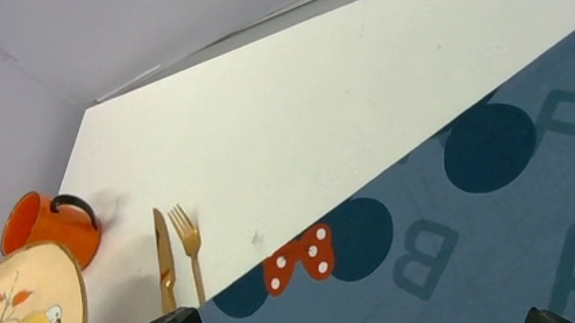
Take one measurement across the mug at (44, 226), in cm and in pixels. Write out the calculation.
Actual span ≈ 11.8 cm
Edges: (7, 220), (99, 235)
Apparent span = √((99 - 7)² + (235 - 220)²) = 93 px
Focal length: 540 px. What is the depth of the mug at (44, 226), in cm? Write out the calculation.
Depth = focal length · actual span / apparent span = 540 · 11.8 / 93 = 68.5 cm
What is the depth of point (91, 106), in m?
0.900
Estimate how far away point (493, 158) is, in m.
0.390
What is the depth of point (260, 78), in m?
0.603
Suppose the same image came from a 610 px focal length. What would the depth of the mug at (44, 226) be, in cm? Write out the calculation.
Depth = focal length · actual span / apparent span = 610 · 11.8 / 93 = 77.4 cm
